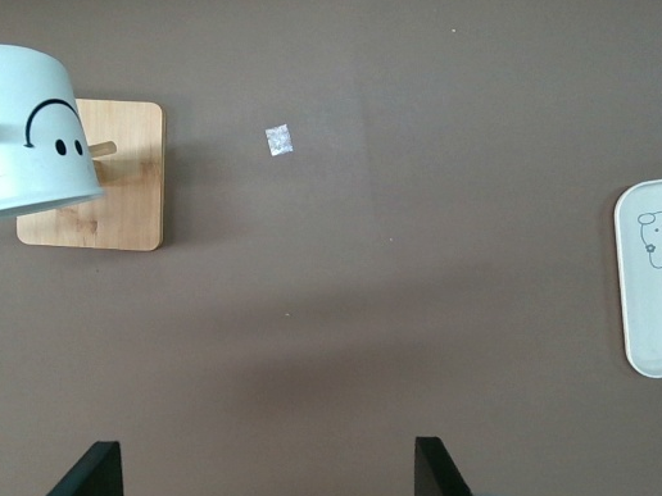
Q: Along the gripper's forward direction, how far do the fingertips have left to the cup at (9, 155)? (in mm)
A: 112mm ahead.
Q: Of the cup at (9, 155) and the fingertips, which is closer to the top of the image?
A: The cup at (9, 155) is nearer the top of the image than the fingertips.
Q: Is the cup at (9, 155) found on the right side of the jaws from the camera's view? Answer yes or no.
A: No
